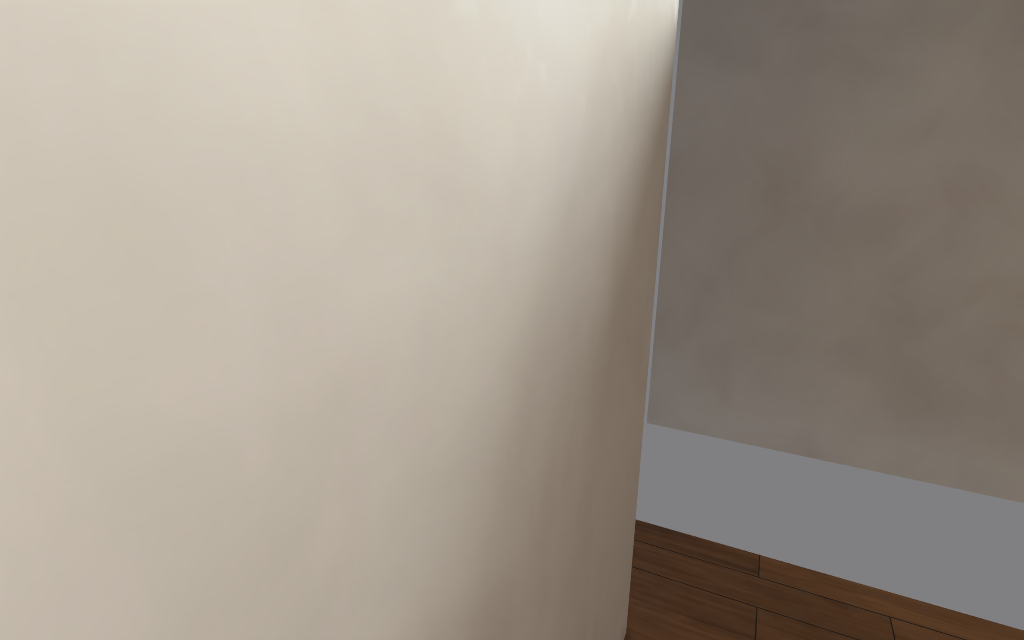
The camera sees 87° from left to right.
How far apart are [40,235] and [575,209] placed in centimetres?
54.5

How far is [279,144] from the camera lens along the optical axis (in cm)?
25.4

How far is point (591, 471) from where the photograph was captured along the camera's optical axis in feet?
3.022

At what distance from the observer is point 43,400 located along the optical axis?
182mm

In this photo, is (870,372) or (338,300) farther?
(870,372)

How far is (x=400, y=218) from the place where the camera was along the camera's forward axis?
346 millimetres

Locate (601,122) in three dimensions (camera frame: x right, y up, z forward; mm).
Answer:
(117, 258, 704)

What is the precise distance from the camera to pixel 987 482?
2166mm

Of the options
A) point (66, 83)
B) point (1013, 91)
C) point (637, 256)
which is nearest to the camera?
point (66, 83)

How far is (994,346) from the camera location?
6.614 feet

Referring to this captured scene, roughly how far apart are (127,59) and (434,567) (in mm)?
405

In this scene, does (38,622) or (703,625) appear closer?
(38,622)

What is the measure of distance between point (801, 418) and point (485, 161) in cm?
242.8

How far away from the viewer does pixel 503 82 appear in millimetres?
446

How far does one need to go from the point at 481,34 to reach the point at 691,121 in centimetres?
205.5

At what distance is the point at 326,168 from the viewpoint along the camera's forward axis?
0.283m

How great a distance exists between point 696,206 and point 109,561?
2377mm

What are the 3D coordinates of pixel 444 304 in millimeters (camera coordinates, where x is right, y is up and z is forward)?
(-51, 12, 410)

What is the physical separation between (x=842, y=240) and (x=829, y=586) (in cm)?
126.5

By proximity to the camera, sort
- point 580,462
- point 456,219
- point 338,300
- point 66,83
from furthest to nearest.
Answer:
point 580,462 → point 456,219 → point 338,300 → point 66,83

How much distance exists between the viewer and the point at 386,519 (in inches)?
14.90

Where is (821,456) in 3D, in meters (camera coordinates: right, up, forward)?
(1.388, -0.612, 2.414)
